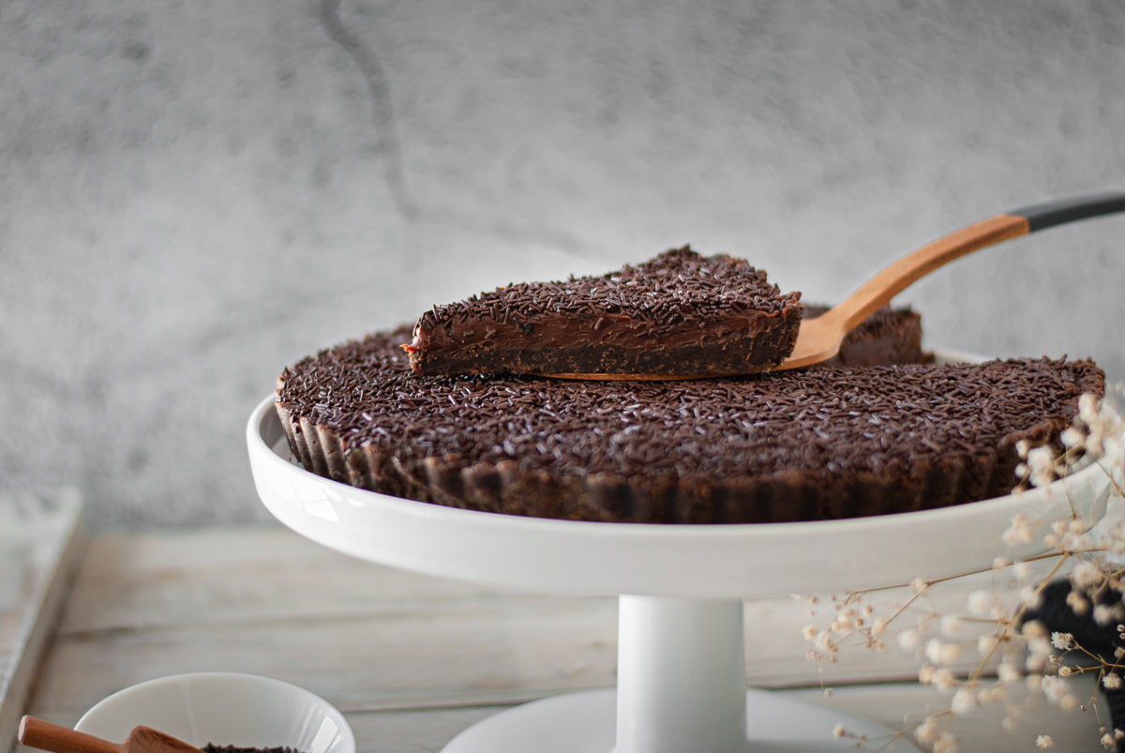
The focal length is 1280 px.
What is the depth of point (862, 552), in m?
0.306
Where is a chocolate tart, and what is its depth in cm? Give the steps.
Position in the image: (676, 436)
Edge pixels: (288, 436), (1053, 436)
Span in pixels = 1053 - 288 = 765 px
True span ≈ 20.1 cm
Distance = focal length × true span / span in pixels = 1280 × 20.1 / 765 = 33.6 cm
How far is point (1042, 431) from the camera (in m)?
0.337
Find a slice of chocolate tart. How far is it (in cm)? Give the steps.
Position in the image: (619, 324)
Edge pixels: (406, 344), (801, 310)
Span in pixels = √((801 - 406)² + (344 - 310)²) = 396 px
True span ≈ 12.4 cm
Distance = focal length × true span / span in pixels = 1280 × 12.4 / 396 = 40.1 cm
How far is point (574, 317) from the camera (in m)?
0.396
